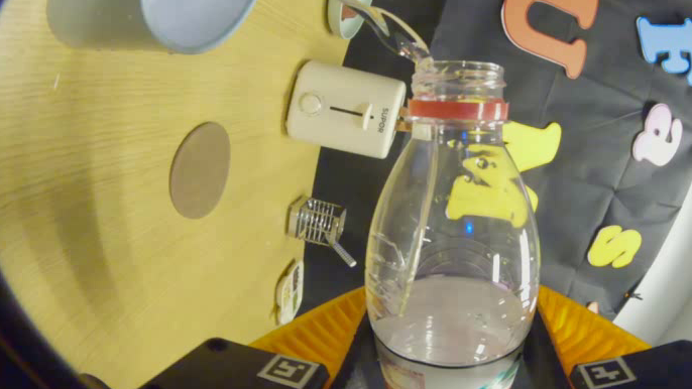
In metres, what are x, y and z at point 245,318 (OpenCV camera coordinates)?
(-0.181, 0.233, 0.497)

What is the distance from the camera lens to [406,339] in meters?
0.098

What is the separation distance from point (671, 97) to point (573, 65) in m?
0.471

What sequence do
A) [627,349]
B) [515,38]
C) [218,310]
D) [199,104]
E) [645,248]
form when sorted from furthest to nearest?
1. [645,248]
2. [515,38]
3. [218,310]
4. [199,104]
5. [627,349]

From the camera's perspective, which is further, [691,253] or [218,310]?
[691,253]

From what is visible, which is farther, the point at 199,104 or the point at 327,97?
the point at 327,97

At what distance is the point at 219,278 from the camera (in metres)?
0.389

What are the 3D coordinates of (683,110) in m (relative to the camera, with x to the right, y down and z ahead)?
(1.163, -0.315, 0.670)

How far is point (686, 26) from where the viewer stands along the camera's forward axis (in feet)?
1.743

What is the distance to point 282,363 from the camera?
3.16 inches

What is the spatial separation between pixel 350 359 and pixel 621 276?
143.7 centimetres

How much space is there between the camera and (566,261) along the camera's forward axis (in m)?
0.938

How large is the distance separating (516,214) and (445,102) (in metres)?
0.042

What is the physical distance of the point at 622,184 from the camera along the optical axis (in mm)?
811

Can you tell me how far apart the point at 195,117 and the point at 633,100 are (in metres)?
1.131

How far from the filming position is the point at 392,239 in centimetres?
9.5

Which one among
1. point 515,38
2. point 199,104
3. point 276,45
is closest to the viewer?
point 199,104

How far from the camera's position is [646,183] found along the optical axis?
800mm

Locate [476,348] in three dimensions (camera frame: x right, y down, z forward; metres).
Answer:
(0.036, 0.058, 0.089)

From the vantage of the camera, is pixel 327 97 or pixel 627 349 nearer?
pixel 627 349

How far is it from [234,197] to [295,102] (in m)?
0.167

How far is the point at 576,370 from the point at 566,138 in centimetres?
94.0

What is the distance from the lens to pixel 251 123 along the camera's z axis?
14.76 inches
